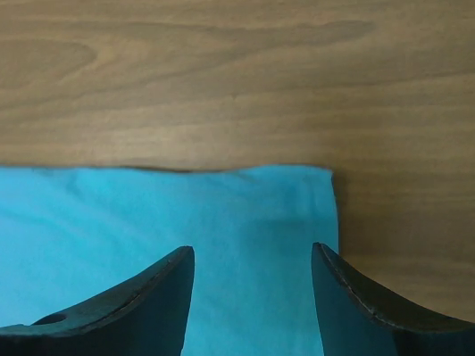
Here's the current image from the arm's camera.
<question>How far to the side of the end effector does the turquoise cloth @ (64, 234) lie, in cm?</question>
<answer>left by 11.1</answer>
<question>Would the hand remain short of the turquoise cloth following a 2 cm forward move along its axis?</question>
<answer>yes</answer>
